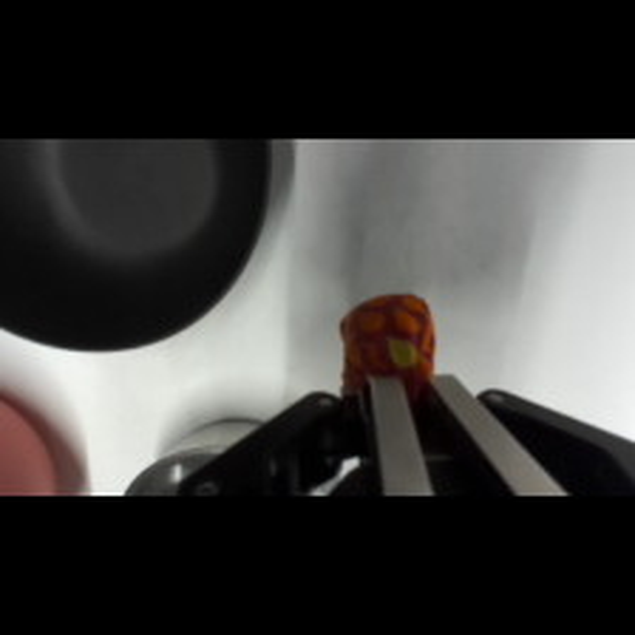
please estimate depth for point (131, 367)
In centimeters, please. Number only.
22.3
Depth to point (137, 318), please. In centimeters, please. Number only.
17.2
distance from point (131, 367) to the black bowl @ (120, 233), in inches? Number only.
3.3
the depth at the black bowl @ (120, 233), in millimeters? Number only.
198
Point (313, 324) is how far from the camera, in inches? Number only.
8.3
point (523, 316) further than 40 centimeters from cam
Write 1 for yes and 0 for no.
0
